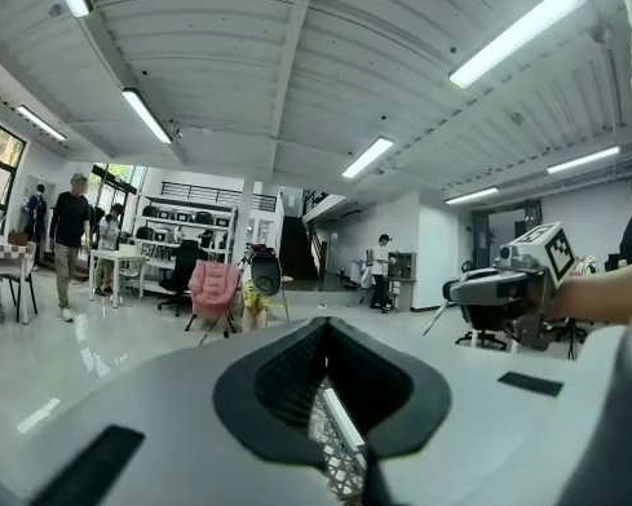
Give the depth of point <191, 282> relative to the camera. Use metres. A rough figure will do. Just the number. 2.4
How far does the camera sit from point <229, 238> (metres)? A rough figure will do. Just the number. 3.5
Length of the straight line joining point <335, 129> and point <191, 282> (metres)? A rough figure will do. Just the number. 2.9
How far does point <402, 172> lie from the point of view of this shot (metres)? A rough figure will do. Just the number. 3.2
I'm trying to figure out if point <237, 239> or point <485, 137> is closer to the camera. Which? point <485, 137>
